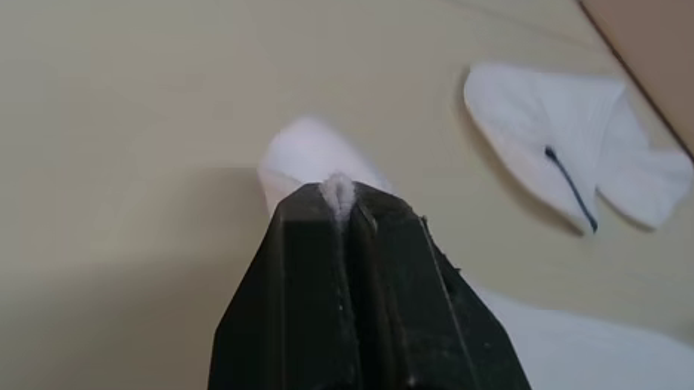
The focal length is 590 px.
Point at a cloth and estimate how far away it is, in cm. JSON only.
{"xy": [565, 132], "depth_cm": 28.1}
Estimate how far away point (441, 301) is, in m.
0.066
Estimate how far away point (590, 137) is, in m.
0.293
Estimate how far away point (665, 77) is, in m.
0.403
